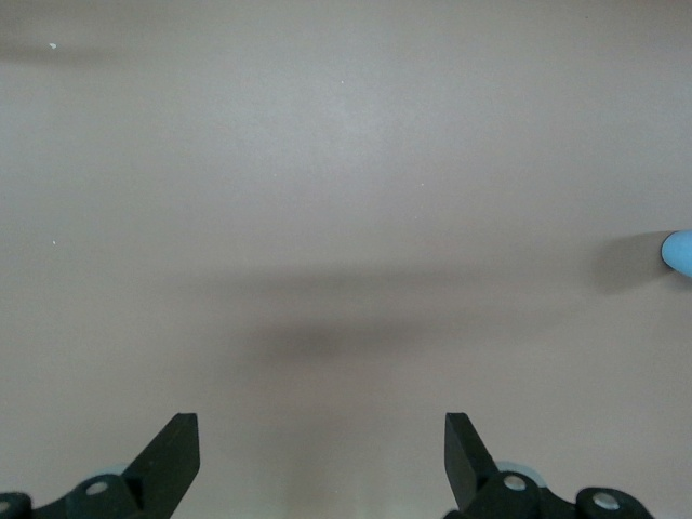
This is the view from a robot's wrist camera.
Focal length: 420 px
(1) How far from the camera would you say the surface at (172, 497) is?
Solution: 126 mm
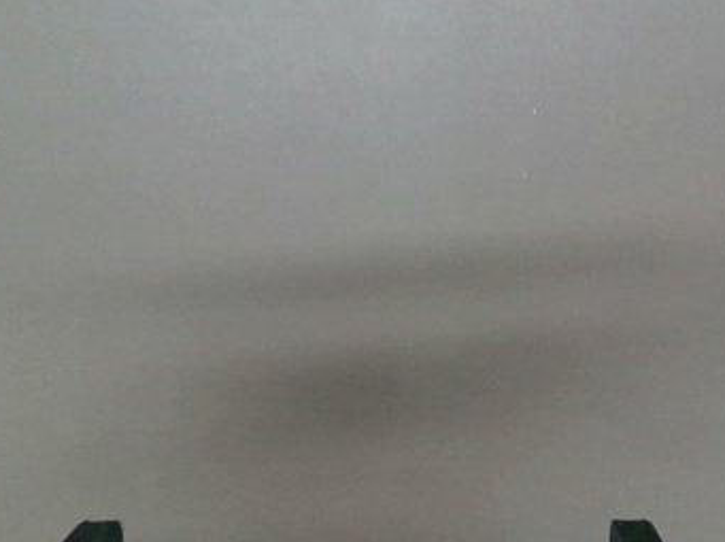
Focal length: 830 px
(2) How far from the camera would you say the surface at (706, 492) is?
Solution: 623 mm
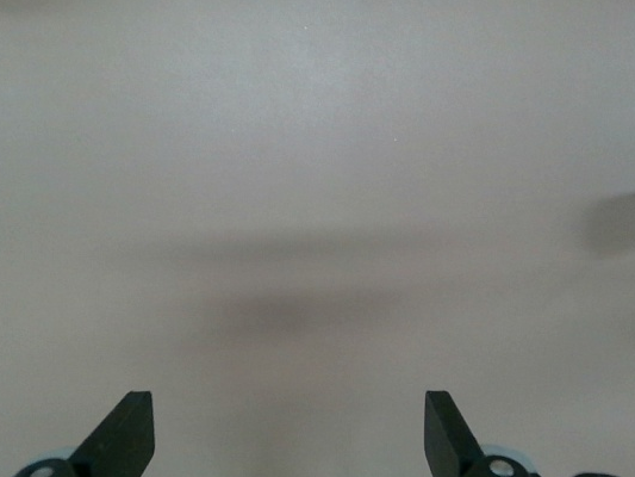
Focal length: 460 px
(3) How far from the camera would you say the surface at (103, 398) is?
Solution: 622 mm
